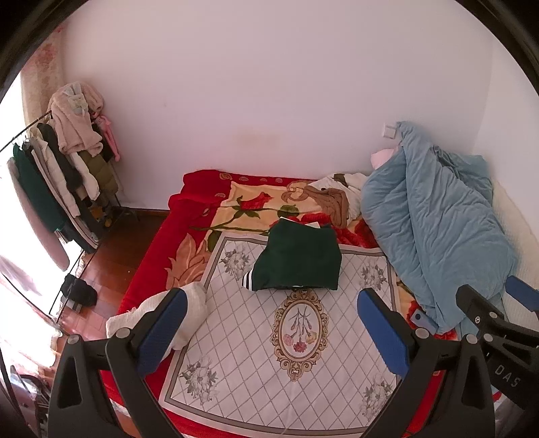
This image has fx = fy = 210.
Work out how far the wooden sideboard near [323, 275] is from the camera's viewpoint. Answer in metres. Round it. No wooden sideboard in view, so I can't say.
Where in the image do you see a cream towel, and how far from the camera (in metres)? [193, 309], 0.58 m
Point to a white quilted mat, then give the depth in metres. [235, 337], 0.61 m
Give the pixel coordinates of a light blue duvet. [438, 229]
